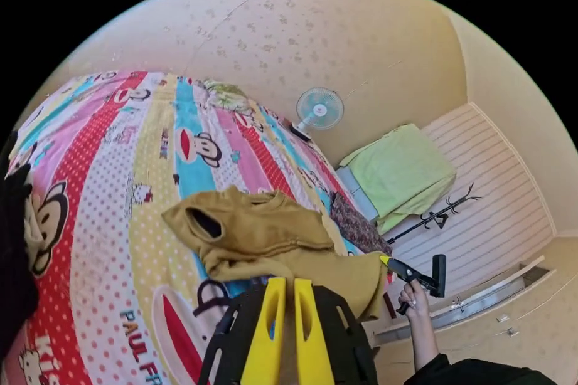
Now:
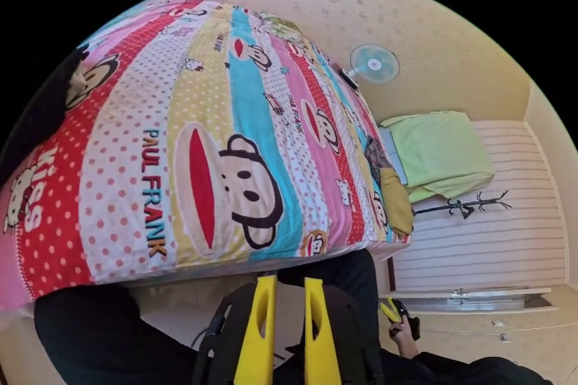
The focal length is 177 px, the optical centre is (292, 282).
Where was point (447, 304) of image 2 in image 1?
[449, 317]
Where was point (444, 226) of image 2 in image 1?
[424, 241]
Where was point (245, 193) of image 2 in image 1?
hidden
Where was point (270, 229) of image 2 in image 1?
hidden
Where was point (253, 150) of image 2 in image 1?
[222, 293]
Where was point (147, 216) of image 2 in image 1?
out of view
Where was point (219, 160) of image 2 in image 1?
[196, 322]
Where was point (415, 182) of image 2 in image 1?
[386, 210]
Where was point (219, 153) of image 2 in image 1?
[194, 314]
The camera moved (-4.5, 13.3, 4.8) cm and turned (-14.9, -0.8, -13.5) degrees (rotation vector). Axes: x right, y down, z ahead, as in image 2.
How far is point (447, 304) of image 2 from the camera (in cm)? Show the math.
Match in image 1: (449, 317)
Lens distortion: too large to triangulate
Depth ~ 133.3 cm
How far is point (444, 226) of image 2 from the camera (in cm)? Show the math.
Match in image 1: (424, 241)
Lens distortion: too large to triangulate
Depth ~ 169.9 cm
